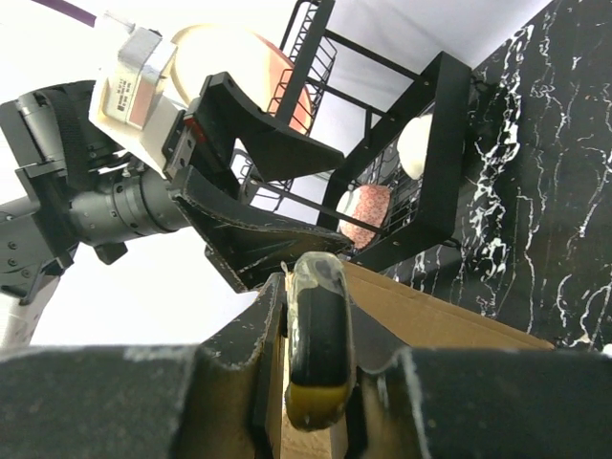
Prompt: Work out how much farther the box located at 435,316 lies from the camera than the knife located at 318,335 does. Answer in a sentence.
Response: I'd say 159 millimeters.

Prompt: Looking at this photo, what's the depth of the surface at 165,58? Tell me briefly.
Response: Roughly 205 millimeters.

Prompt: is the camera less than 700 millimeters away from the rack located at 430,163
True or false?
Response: True

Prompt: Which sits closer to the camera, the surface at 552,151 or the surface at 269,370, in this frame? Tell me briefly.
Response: Looks like the surface at 269,370.

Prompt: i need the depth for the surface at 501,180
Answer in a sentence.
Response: The surface at 501,180 sits about 400 millimeters away.

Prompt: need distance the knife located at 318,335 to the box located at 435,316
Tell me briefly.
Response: Best guess: 179 millimeters.

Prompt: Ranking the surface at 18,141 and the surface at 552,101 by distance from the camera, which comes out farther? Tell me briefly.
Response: The surface at 552,101, I'd say.

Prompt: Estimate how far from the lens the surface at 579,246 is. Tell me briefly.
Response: Depth: 282 millimeters.

